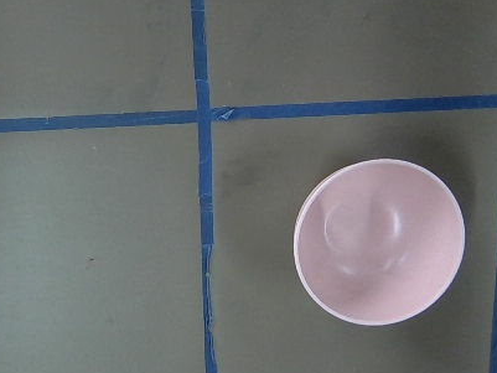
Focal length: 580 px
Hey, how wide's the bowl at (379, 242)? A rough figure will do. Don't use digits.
twelve centimetres
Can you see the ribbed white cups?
no
